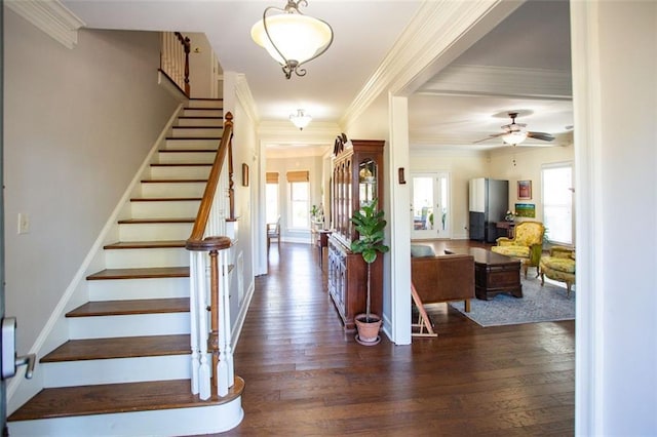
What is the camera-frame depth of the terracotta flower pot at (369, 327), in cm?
322.7
